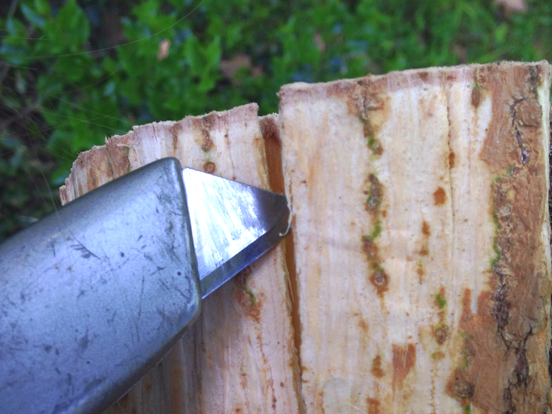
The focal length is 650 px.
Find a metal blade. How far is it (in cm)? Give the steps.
Location: (231, 226)
Opposite edges: (222, 283), (234, 181)
Size in the image = sqrt((234 - 222)^2 + (283 - 181)^2) = 103 px
True size: about 1.6 cm
Depth = focal length * true size / size in the image = 650 * 1.6 / 103 = 10.1 cm
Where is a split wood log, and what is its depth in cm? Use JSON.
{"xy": [425, 328], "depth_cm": 9.7}
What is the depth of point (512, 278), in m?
0.094
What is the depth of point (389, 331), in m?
0.097
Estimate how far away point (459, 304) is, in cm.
9.6
